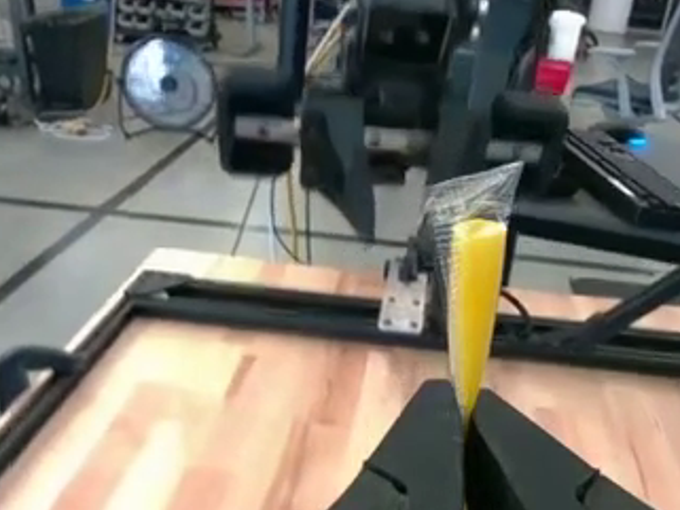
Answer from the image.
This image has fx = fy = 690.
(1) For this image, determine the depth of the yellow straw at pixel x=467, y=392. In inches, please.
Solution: Roughly 3.9 in.
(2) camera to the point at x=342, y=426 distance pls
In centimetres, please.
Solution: Roughly 64.5 cm.
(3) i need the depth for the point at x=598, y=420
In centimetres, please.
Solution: Roughly 66.2 cm.
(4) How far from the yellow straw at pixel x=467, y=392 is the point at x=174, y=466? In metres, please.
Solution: Roughly 0.538 m.
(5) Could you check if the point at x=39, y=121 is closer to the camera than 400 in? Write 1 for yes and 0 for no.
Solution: 1
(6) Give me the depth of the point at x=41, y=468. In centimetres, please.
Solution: Roughly 58.3 cm.
